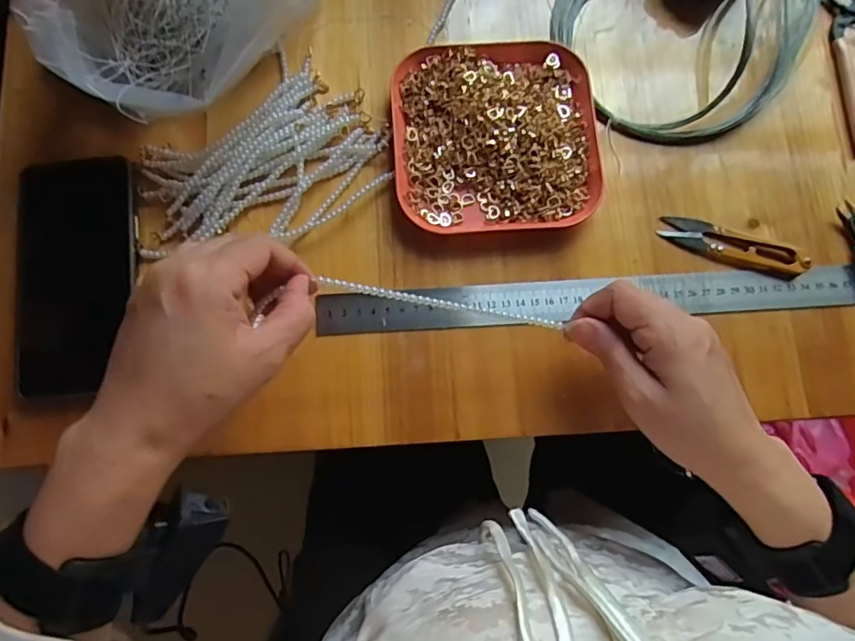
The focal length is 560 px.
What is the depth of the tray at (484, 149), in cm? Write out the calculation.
Edges: (392, 141), (597, 140)
Actual span: about 14.6 cm
Span in pixels = sqrt((597 - 392)^2 + (141 - 140)^2) = 205 px
Depth = focal length * actual span / span in pixels = 560 * 14.6 / 205 = 39.9 cm
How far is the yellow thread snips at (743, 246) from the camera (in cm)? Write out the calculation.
Edges: (658, 219), (811, 262)
Actual span: about 11.1 cm
Span in pixels = sqrt((811 - 658)^2 + (262 - 219)^2) = 159 px
Depth = focal length * actual span / span in pixels = 560 * 11.1 / 159 = 39.1 cm
